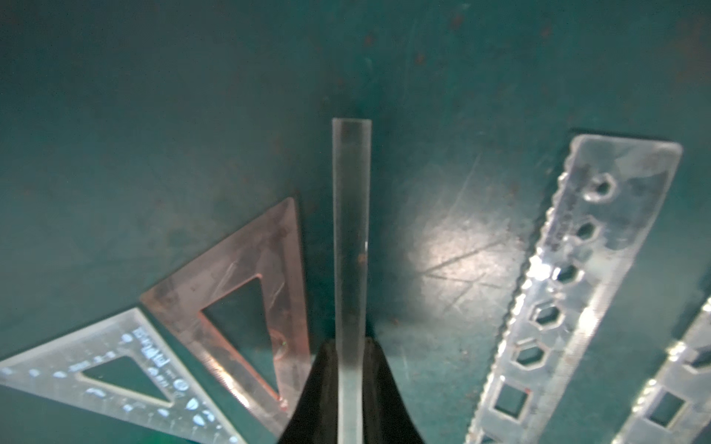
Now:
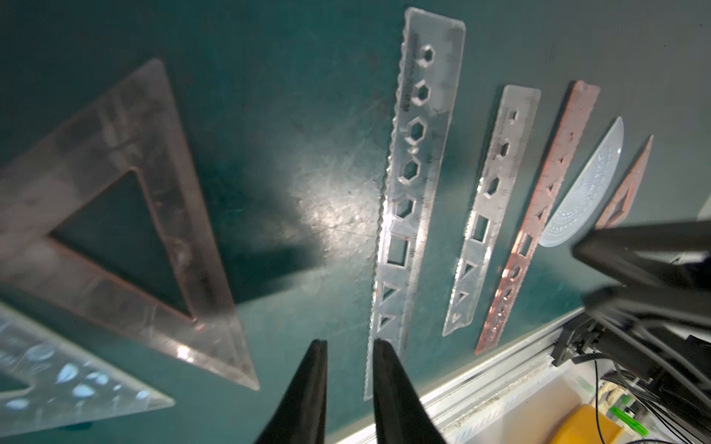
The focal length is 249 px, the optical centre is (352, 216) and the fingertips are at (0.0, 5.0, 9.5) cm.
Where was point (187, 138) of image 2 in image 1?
[303, 255]
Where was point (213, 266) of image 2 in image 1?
[302, 360]
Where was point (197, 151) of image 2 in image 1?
[308, 264]
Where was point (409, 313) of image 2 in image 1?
out of view
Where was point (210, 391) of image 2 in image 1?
out of view
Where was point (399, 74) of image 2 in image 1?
[549, 209]
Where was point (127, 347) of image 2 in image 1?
[231, 400]
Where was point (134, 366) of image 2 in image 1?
[232, 416]
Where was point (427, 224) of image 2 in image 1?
[564, 383]
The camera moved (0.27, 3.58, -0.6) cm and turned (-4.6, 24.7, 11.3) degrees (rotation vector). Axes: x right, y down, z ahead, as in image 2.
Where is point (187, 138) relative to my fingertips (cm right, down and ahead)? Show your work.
Match in image 1: (303, 255)
Lens distortion: small
Without the rotation = (303, 255) rotated by (4.6, -24.7, -11.3) degrees = (184, 263)
Disparity in y = 263 - 138 = 125 px
Pixels from centre = 263 - 216 = 47 px
Depth = (focal length * move down - pixels from centre * move ahead) / disparity = (249 * 3.58 - 47 * (-0.6)) / 125 = (891.42 - (-28.2)) / 125 = 919.62 / 125 = 7.4 cm
Right of the camera ~ -4.9 cm
Down from the camera ~ -2.1 cm
From the fingertips = (right, down, depth) - fingertips = (-4.9, -2.1, 7.4) - (0.0, 5.0, 9.5) = (-4.9, -7.1, -2.1) cm
Between the fingers? no
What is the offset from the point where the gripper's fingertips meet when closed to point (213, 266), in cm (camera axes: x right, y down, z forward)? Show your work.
Match in image 1: (302, 360)
Lens distortion: small
Without the rotation = (302, 360) rotated by (4.6, -24.7, -11.3) degrees = (212, 375)
Disparity in y = 375 - 266 = 109 px
Pixels from centre = 375 - 216 = 159 px
Depth = (focal length * move down - pixels from centre * move ahead) / disparity = (249 * 3.58 - 159 * (-0.6)) / 109 = (891.42 - (-95.4)) / 109 = 986.82 / 109 = 9.1 cm
Right of the camera = (x - centre x) * depth / focal length = (213 - 352) * 9.1 / 249 = -5.1 cm
Down from the camera = (y - centre y) * depth / focal length = (266 - 216) * 9.1 / 249 = 1.8 cm
From the fingertips = (right, down, depth) - fingertips = (-5.1, 1.8, 9.1) - (0.0, 5.0, 9.5) = (-5.1, -3.2, -0.4) cm
Between the fingers? no
